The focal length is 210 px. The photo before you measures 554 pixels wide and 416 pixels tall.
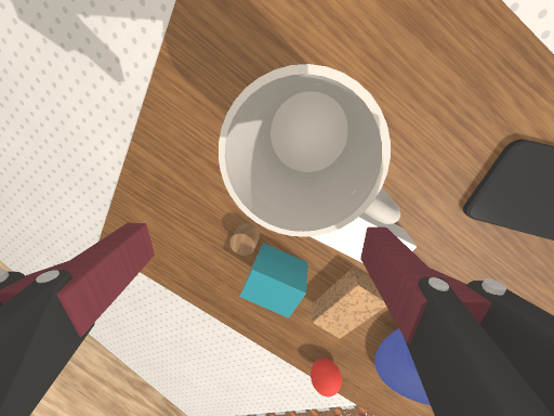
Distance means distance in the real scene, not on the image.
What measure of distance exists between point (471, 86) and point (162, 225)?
32.0 centimetres

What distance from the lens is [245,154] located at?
12.3 cm

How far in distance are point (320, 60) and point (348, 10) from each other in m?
0.03

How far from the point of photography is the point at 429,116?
168mm

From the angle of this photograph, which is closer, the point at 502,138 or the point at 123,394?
the point at 502,138

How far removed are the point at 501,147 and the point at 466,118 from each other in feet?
0.12

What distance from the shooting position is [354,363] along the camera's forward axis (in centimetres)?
31.2

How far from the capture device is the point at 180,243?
26.9cm

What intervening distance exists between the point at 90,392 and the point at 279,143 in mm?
572

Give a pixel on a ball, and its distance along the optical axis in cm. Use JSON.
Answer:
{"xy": [326, 377], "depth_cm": 28.4}

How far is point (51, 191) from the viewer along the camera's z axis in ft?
0.89

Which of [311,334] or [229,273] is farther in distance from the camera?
[311,334]

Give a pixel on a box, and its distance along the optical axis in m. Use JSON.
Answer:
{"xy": [347, 303], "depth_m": 0.228}

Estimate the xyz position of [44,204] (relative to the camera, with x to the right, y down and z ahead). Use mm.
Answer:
(-306, -5, 282)

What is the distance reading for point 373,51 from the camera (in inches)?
6.17

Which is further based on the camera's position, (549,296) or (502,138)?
(549,296)

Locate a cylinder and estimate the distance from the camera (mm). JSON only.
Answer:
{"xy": [245, 239], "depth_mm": 223}

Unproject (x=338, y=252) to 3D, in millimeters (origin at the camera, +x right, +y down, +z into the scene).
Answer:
(67, 50, 236)

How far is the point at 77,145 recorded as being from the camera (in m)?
0.24

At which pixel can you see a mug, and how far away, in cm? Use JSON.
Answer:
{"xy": [306, 152], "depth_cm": 19.2}

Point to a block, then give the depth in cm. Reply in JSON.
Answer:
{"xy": [276, 281], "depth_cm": 20.8}

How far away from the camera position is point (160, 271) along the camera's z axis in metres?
0.30
